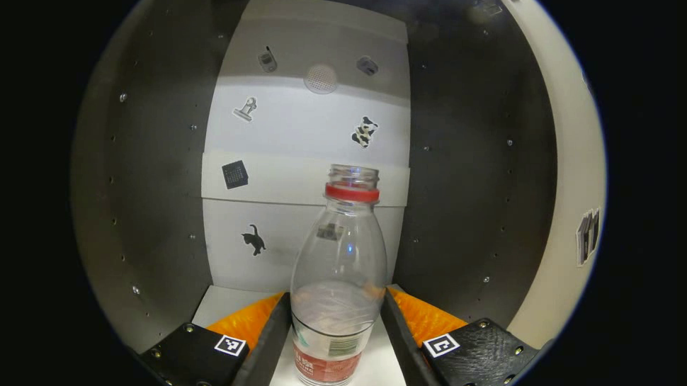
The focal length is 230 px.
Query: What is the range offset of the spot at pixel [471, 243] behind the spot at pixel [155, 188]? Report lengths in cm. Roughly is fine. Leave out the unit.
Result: 7
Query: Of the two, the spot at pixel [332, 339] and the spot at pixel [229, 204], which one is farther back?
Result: spot at pixel [229, 204]
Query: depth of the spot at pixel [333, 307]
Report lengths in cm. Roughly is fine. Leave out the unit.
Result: 11
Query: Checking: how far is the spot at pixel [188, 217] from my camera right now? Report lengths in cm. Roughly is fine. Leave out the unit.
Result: 25
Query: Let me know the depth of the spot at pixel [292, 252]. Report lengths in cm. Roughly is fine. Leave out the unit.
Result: 35
